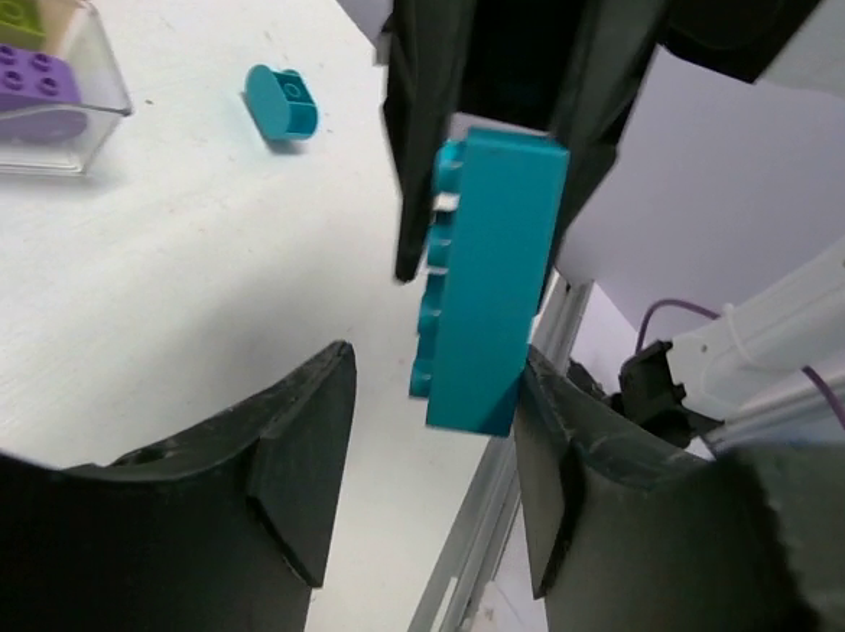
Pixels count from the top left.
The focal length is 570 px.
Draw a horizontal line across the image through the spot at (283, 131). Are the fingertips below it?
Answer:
yes
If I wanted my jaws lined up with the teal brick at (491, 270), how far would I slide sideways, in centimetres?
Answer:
right by 1.3 cm
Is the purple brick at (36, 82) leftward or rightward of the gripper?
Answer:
left
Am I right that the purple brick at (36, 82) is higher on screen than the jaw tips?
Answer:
yes
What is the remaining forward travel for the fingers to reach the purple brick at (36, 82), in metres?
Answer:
~0.195 m
